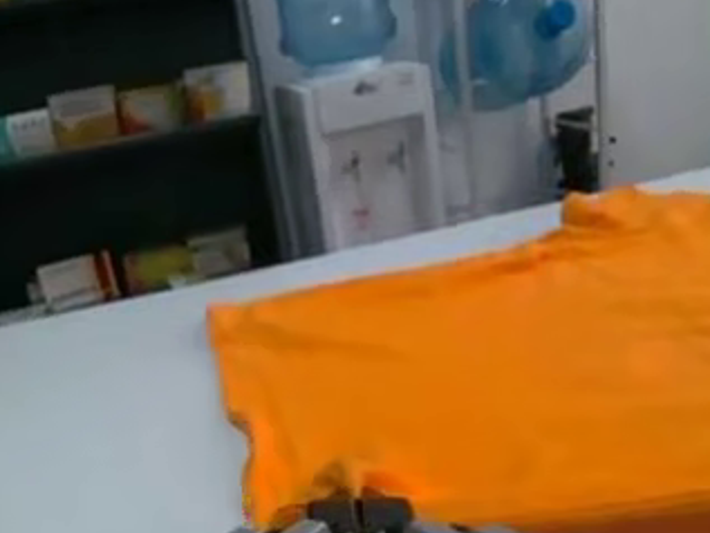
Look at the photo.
i need the depth for the point at (213,50)
[cm] Format: JSON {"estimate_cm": 185.6}
What is the depth value of the point at (310,108) (cm)? Format: JSON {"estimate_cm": 158.3}
How far away from the viewer does the point at (227,303) sit (cm)? Format: JSON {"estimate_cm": 59.3}
If I'm looking through this camera, how far away is the point at (666,419) (cm)? Format: JSON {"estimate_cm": 35.8}
Estimate depth: the point at (399,462). [cm] Format: JSON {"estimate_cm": 35.5}
Where along the depth axis is the point at (135,81), counting from the camera (cm)? Format: JSON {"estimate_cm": 182.7}
